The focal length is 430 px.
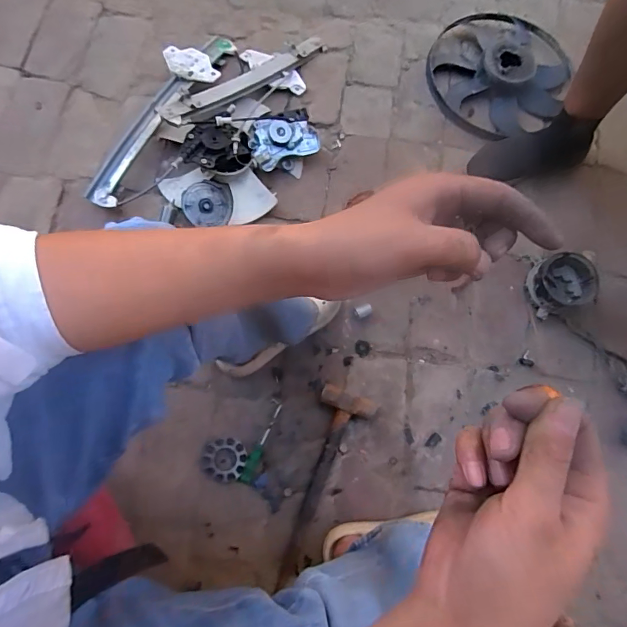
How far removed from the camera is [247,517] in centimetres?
73.7

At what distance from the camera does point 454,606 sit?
0.626ft

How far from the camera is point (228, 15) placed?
1.036 metres

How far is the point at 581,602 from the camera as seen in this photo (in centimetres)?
73.2

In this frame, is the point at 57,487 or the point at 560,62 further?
the point at 560,62

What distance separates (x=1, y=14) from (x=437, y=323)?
122.7 cm

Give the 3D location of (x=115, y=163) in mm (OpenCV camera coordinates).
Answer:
(-402, -302, 881)

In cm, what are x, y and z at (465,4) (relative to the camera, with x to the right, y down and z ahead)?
(36.1, -73.1, 103.2)

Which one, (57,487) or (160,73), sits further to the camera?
(160,73)

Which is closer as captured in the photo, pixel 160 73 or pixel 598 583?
pixel 598 583

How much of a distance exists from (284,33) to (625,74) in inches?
28.47

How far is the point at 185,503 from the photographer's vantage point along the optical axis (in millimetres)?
741

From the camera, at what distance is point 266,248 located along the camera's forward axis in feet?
0.831

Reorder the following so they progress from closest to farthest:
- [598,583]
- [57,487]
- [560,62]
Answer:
[57,487] < [598,583] < [560,62]

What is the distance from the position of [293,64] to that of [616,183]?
0.754 m

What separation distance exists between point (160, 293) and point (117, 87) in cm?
91.5

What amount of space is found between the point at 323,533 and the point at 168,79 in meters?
0.986

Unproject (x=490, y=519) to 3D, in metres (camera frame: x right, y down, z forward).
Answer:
(0.079, 0.092, 0.188)

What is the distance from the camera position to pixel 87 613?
0.398 meters

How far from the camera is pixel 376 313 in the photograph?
0.823 meters

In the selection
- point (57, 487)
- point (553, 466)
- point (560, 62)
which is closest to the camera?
point (553, 466)

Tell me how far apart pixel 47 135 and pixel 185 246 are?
0.925 metres

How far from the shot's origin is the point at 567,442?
0.632ft
